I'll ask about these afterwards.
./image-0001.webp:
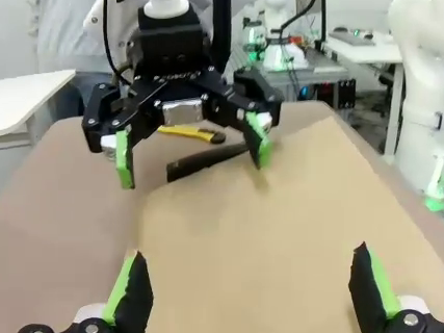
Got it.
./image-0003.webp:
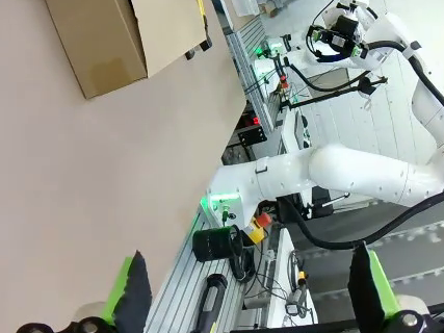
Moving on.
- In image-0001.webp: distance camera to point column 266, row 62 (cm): 173.0
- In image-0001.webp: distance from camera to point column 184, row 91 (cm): 30.0
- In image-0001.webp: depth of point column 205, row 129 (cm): 66.2
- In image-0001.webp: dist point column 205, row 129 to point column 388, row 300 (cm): 57.4
